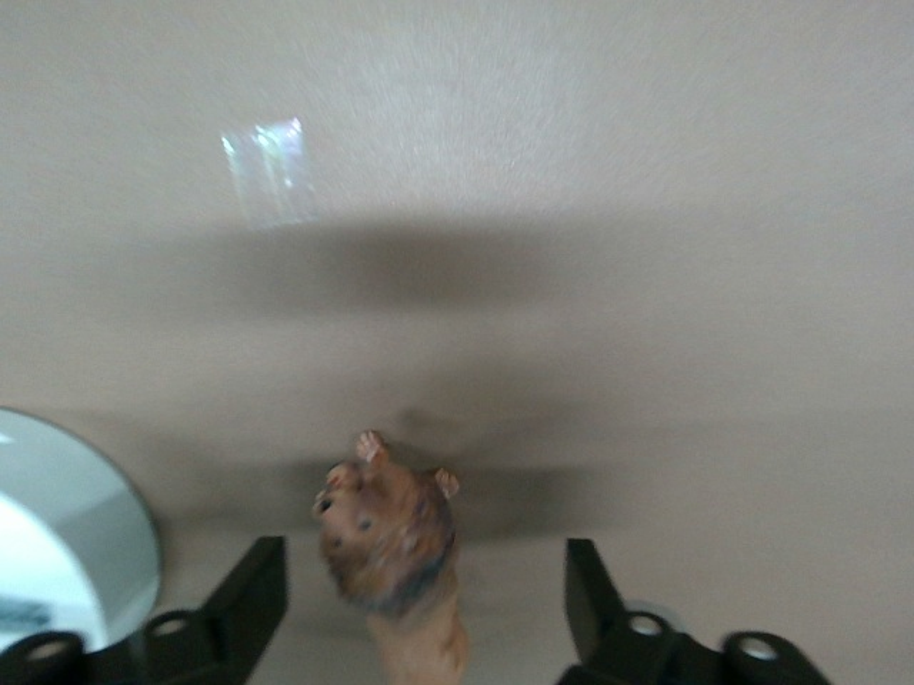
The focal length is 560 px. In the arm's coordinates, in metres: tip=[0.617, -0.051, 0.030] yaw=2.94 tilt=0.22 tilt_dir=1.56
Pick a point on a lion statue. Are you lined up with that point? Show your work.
Lion statue: pixel (389, 548)
Where the gripper would land: (426, 557)
Gap right in the image ≈ -0.007 m
Gap up in the image ≈ 0.025 m
Image right, in the arm's axes = (cos(yaw), sin(yaw)) = (cos(2.94), sin(2.94)) = (-0.980, 0.200)
Image up, in the arm's axes = (-sin(yaw), cos(yaw)) = (-0.200, -0.980)
Move = gap right × image right + gap up × image up = -0.007 × (-0.980, 0.200) + 0.025 × (-0.200, -0.980) = (0.002, -0.026) m
Target = tip + move = (0.617, -0.051) + (0.002, -0.026) = (0.619, -0.077) m
Length of the move = √(0.002² + (-0.026)²) = 0.026 m
Lined up (within 0.02 m)? 0.026 ≥ 0.02, so no
